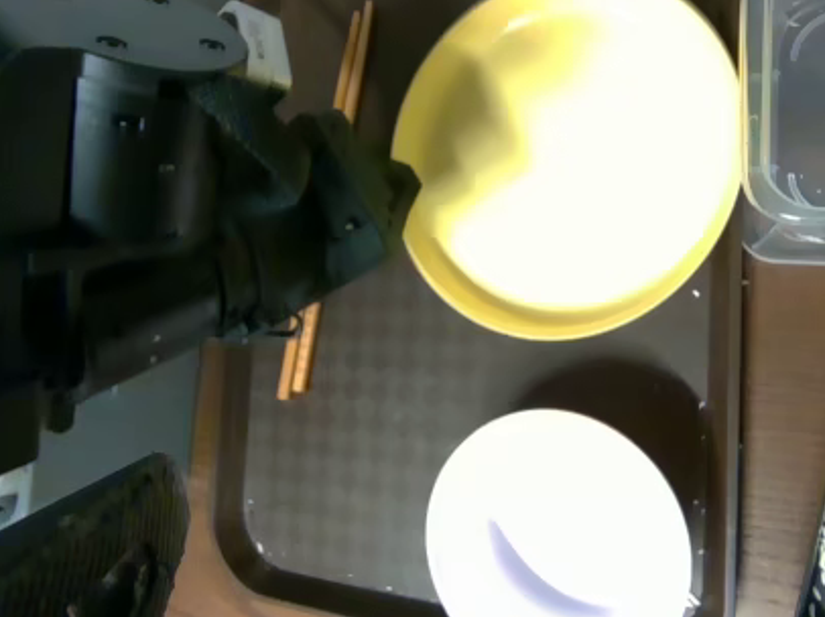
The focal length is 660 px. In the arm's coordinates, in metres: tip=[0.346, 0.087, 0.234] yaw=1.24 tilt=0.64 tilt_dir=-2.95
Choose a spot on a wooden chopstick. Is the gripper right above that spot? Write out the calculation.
Wooden chopstick: at (297, 356)
Spot straight below the gripper: (681, 403)
Offset right in the picture ≈ -0.219 m
Offset up in the picture ≈ 0.021 m
Picture right, in the arm's axes = (cos(yaw), sin(yaw)) = (cos(1.24), sin(1.24)) = (0.325, 0.946)
Picture up, in the arm's axes = (-sin(yaw), cos(yaw)) = (-0.946, 0.325)
Move = offset right · picture right + offset up · picture up = -0.219 · (0.325, 0.946) + 0.021 · (-0.946, 0.325) = (-0.091, -0.200) m
Goal = tip + move = (0.346, 0.087) + (-0.091, -0.200) = (0.255, -0.113) m
Distance to move = √((-0.091)² + (-0.200)²) = 0.220 m
Lined up (within 0.02 m)? 0.220 ≥ 0.02, so no
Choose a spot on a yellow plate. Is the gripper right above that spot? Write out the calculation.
Yellow plate: at (569, 136)
Spot straight below the gripper: (681, 403)
Offset right in the picture ≈ -0.052 m
Offset up in the picture ≈ 0.136 m
Picture right, in the arm's axes = (cos(yaw), sin(yaw)) = (cos(1.24), sin(1.24)) = (0.325, 0.946)
Picture up, in the arm's axes = (-sin(yaw), cos(yaw)) = (-0.946, 0.325)
Move = offset right · picture right + offset up · picture up = -0.052 · (0.325, 0.946) + 0.136 · (-0.946, 0.325) = (-0.146, -0.005) m
Goal = tip + move = (0.346, 0.087) + (-0.146, -0.005) = (0.200, 0.082) m
Distance to move = √((-0.146)² + (-0.005)²) = 0.146 m
Lined up (within 0.02 m)? 0.146 ≥ 0.02, so no
